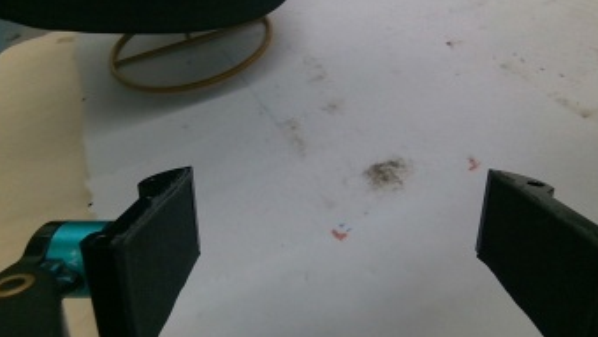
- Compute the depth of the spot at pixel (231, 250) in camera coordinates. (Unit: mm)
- 215 mm
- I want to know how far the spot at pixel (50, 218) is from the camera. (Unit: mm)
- 267 mm
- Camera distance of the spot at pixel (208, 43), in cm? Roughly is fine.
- 37 cm
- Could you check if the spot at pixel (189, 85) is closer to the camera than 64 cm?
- Yep
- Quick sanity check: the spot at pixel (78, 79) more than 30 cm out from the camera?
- Yep
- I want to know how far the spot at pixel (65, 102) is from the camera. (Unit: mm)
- 360 mm
